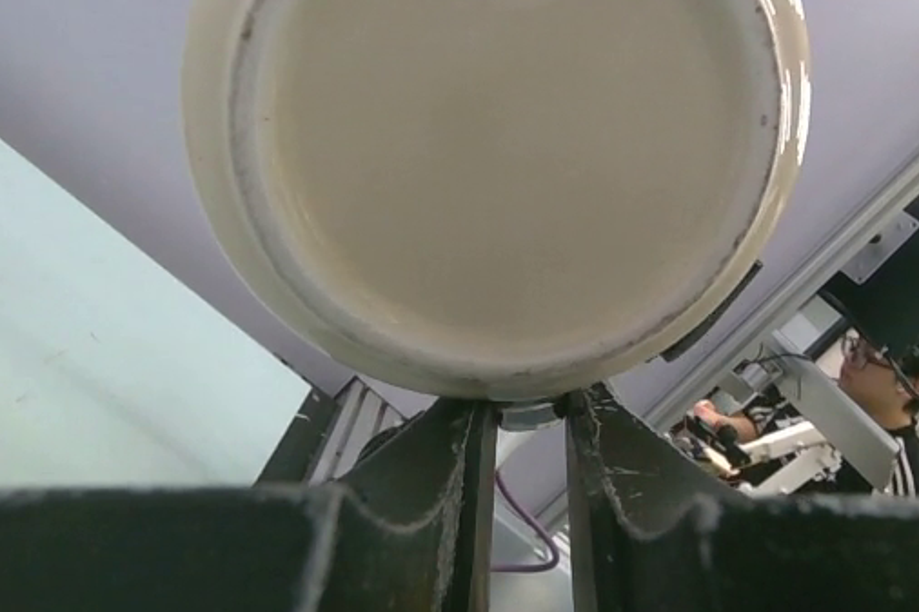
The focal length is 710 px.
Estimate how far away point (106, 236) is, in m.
0.702
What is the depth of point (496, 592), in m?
0.709
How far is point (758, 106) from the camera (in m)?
0.097
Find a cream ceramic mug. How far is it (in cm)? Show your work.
Position in the image: (494, 71)
Edge pixels: (186, 117), (805, 117)
Size in the image = 805 − 186 = 619 px
Actual size ≈ 8.5 cm
Distance = focal length × actual size / size in the image = 710 × 8.5 / 619 = 9.7 cm
